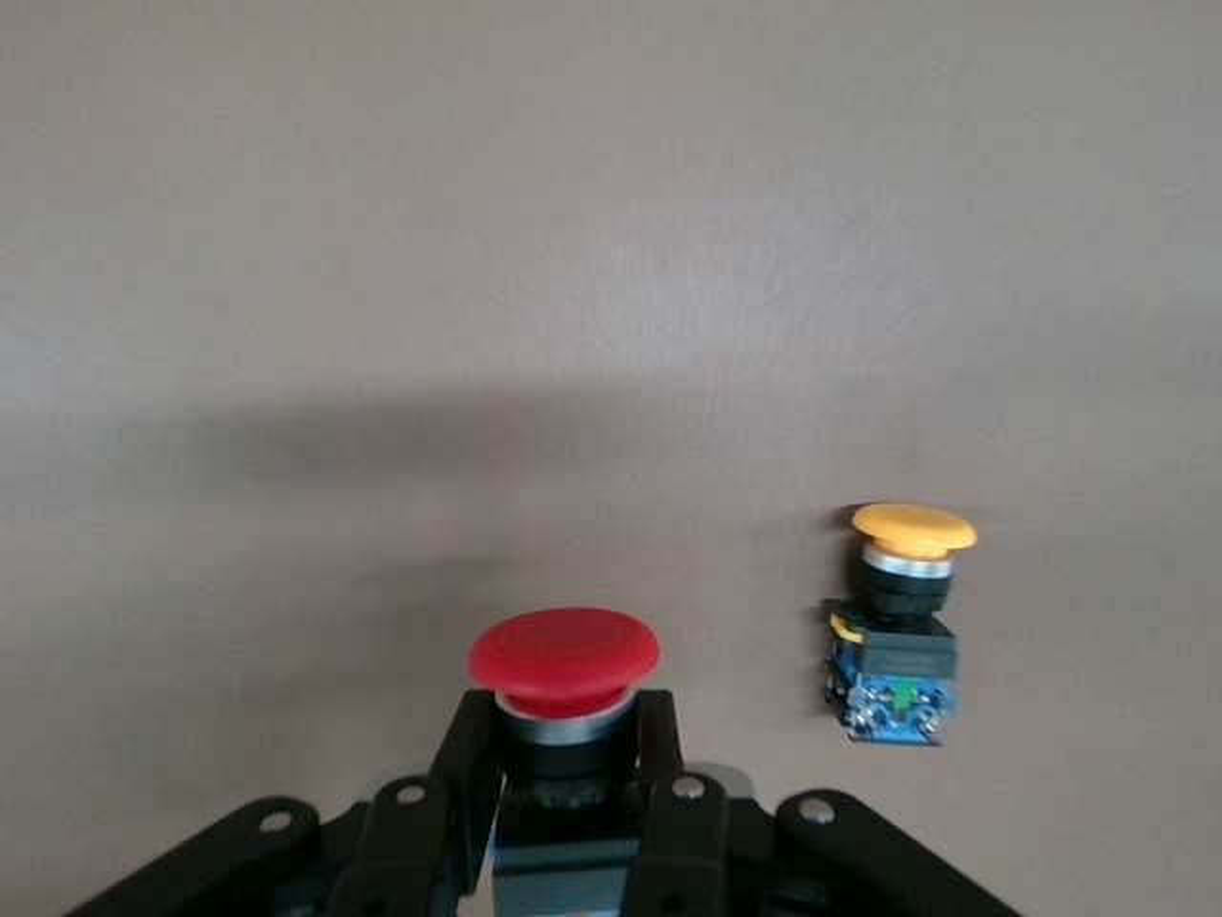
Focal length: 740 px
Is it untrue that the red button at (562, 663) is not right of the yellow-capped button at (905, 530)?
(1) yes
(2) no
(2) no
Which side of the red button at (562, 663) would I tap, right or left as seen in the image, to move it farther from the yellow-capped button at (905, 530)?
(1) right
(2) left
(1) right
